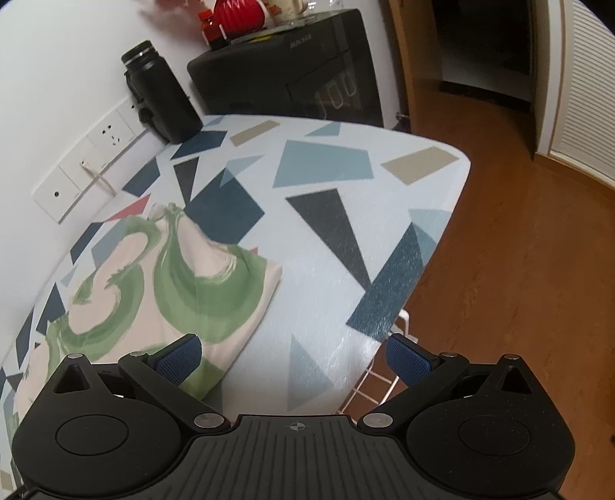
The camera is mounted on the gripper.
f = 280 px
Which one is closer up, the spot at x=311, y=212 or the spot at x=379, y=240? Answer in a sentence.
Comparing the spot at x=311, y=212 and the spot at x=379, y=240, the smaller distance from the camera belongs to the spot at x=379, y=240.

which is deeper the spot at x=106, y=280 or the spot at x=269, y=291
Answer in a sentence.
Between the spot at x=106, y=280 and the spot at x=269, y=291, the object deeper in the scene is the spot at x=106, y=280.

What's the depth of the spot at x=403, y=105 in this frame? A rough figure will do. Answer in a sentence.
In this image, the depth of the spot at x=403, y=105 is roughly 55 in.

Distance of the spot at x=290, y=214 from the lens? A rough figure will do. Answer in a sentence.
The distance from the camera to the spot at x=290, y=214 is 12 in.

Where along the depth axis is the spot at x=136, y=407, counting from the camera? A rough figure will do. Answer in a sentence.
In this image, the depth of the spot at x=136, y=407 is roughly 2 in.

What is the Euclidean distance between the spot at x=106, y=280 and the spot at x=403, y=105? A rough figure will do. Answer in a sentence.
The spot at x=106, y=280 and the spot at x=403, y=105 sit about 67 in from each other.

